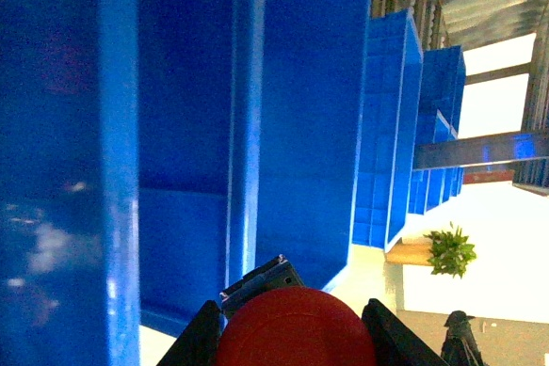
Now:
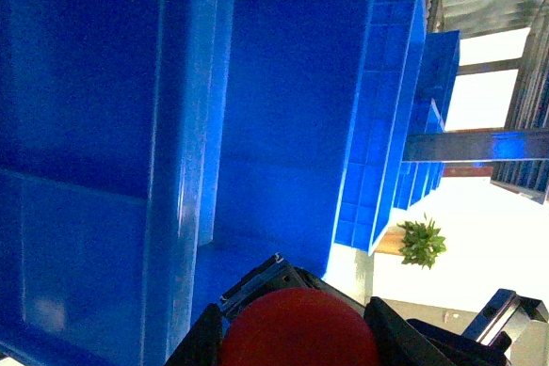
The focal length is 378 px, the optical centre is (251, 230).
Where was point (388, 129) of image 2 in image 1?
[392, 141]
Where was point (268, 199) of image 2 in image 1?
[294, 208]
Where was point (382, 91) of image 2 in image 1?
[384, 110]
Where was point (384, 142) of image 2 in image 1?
[390, 153]
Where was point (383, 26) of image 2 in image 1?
[379, 57]
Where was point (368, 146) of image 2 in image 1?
[376, 157]
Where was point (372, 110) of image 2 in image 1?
[377, 127]
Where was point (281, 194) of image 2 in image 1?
[304, 202]
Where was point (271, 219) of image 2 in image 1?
[297, 224]
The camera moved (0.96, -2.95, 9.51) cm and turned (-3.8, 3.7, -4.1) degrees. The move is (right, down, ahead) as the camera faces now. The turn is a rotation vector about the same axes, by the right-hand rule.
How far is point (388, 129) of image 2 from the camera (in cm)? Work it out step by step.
In image 1: (392, 141)
Lens distortion: small
With the camera's turn undone = (392, 141) rotated by (3.8, -3.7, 4.1) degrees = (374, 126)
Parallax in x = 374 - 388 = -14 px
Pixels from centre = 374 - 251 = 123 px
Depth = (focal length * move right - pixels from centre * move ahead) / parallax = (378 * 0.96 - 123 * 9.51) / (-14) = (362.88 - 1169.73) / (-14) = -806.85 / (-14) = 57.6 cm
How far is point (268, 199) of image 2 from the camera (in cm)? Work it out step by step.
In image 1: (294, 208)
Lens distortion: small
With the camera's turn undone = (294, 208) rotated by (3.8, -3.7, 4.1) degrees = (272, 185)
Parallax in y = 185 - 199 = -14 px
Pixels from centre = 185 - 230 = -45 px
Depth = (focal length * move down - pixels from centre * move ahead) / parallax = (378 * (-2.95) - (-45) * 9.51) / (-14) = (-1115.1 - (-427.95)) / (-14) = -687.15 / (-14) = 49.1 cm
